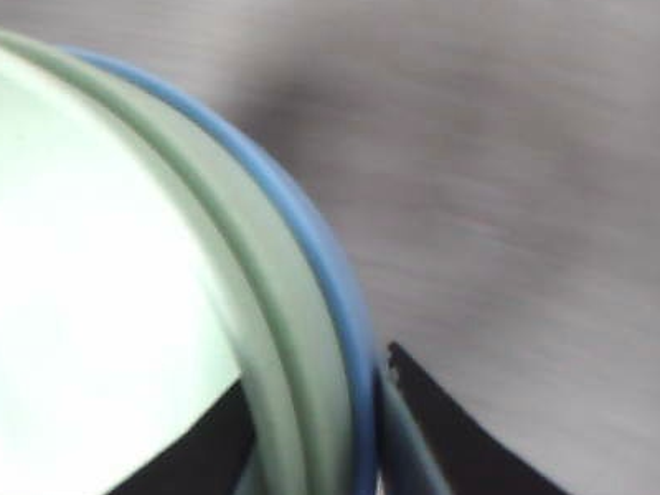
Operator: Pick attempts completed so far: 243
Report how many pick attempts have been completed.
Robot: 243 pick attempts
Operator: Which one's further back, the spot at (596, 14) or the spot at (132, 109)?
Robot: The spot at (596, 14) is further away.
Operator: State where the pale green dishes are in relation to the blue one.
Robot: nested inside the blue one
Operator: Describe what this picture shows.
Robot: A blurry close-up shows dark gripper fingers at the rims of nested pale green and blue round dishes, above a grey-brown surface.
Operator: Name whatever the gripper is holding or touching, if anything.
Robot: the rims of the stacked bowls
